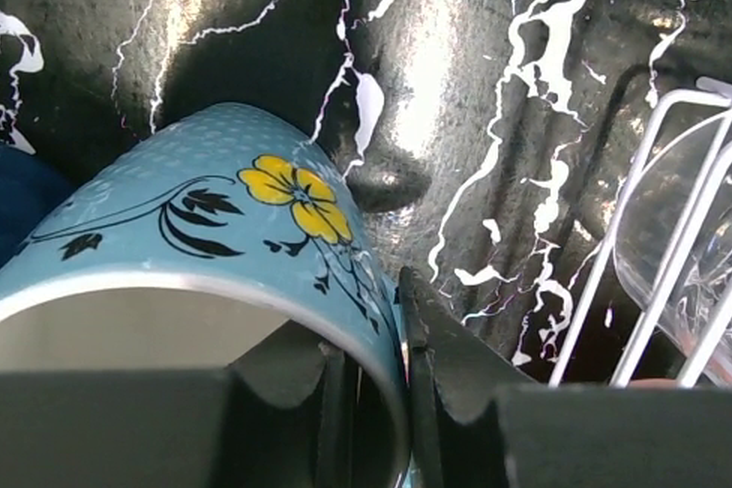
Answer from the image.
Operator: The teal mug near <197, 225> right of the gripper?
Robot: Nope
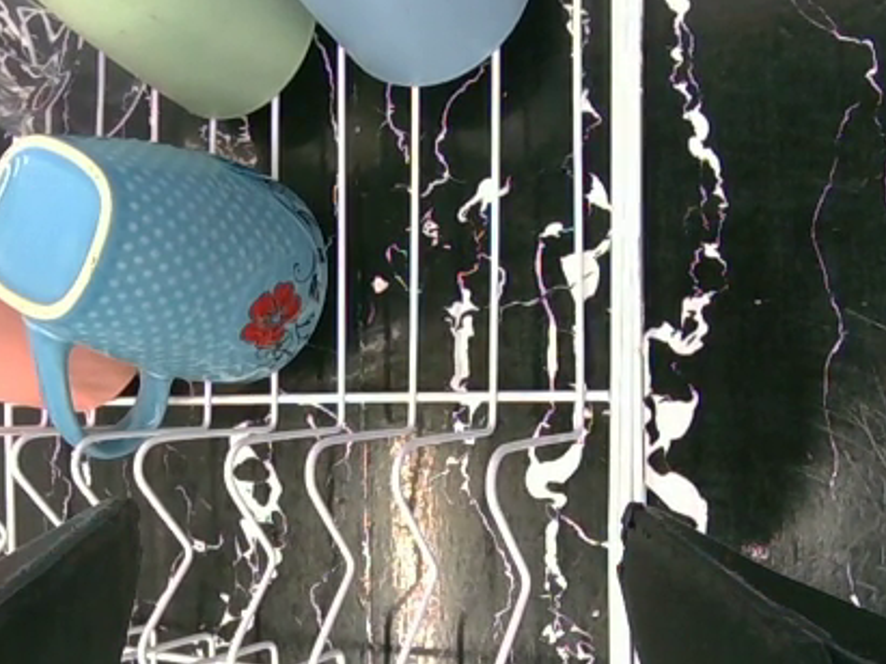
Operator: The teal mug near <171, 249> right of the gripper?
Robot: Nope
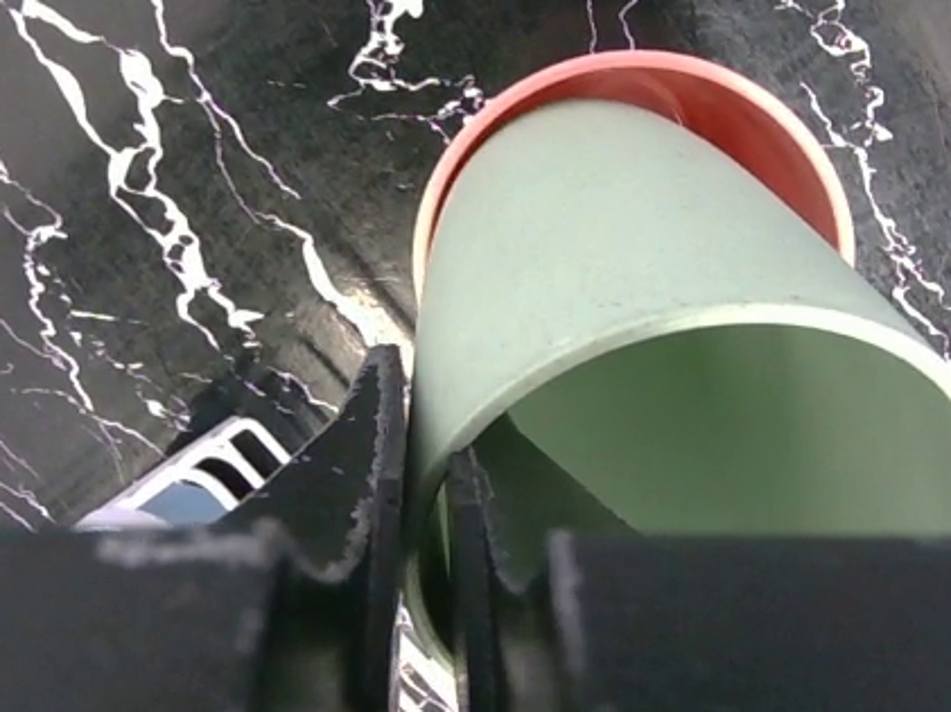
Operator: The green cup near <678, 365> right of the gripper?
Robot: Yep
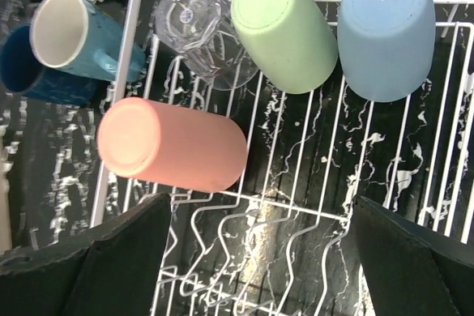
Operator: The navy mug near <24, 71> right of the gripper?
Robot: Nope
